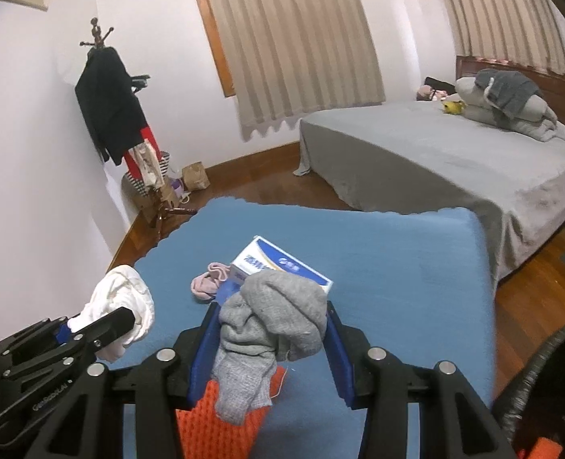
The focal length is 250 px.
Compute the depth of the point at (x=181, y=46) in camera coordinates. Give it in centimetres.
roughly 167.0 centimetres
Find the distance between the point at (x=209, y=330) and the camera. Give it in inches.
roughly 3.6 inches
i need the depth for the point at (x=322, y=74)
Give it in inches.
roughly 81.7 inches
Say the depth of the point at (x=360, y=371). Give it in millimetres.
roughly 69 millimetres
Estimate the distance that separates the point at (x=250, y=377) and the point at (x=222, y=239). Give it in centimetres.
roughly 37.8 centimetres
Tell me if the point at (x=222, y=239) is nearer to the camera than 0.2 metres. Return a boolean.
false
